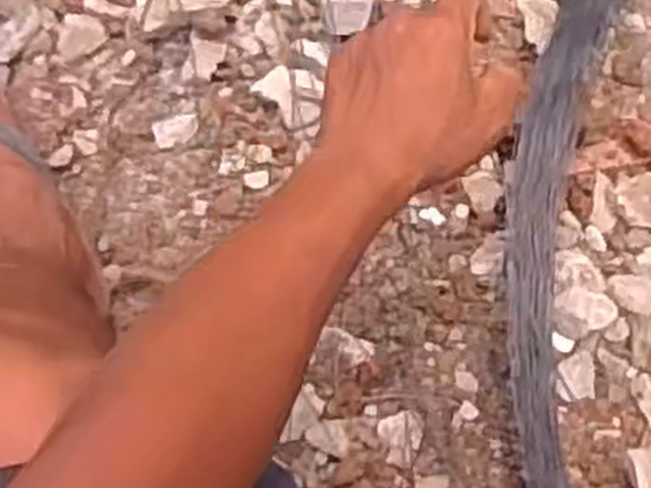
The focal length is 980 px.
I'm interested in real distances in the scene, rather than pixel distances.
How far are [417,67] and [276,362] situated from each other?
192 millimetres

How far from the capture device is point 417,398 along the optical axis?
2.721 feet

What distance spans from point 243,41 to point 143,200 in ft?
0.57

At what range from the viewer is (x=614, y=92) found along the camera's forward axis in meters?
0.88

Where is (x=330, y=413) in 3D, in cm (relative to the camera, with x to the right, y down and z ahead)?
(0.6, 14.6, 83.5)

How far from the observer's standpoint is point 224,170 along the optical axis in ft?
2.95

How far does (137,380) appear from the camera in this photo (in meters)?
0.37

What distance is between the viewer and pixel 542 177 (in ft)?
2.55

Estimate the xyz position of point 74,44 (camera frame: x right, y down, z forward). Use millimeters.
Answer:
(-233, -184, 962)

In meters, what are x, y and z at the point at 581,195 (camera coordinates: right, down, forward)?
(0.224, -0.041, 0.851)

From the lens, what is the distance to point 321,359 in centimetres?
85.2

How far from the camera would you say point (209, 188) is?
89.8 centimetres

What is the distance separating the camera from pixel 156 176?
2.962ft

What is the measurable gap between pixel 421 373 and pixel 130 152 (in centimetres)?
32.8

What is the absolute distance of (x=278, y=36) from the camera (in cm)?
91.8
